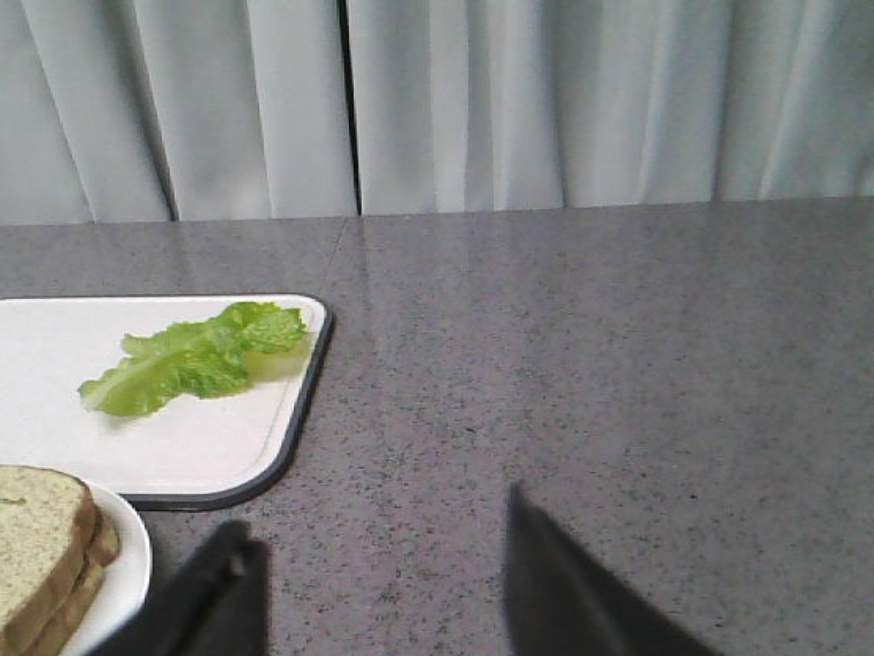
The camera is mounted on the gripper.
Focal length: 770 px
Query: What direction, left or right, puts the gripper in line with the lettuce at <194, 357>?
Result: left
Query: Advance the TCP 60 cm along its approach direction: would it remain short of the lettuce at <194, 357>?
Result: No.
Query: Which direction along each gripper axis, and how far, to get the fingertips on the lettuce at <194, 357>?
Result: Left by 12.2 cm / down by 11.1 cm / forward by 39.1 cm.
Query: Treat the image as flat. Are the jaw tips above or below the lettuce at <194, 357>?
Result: Below.
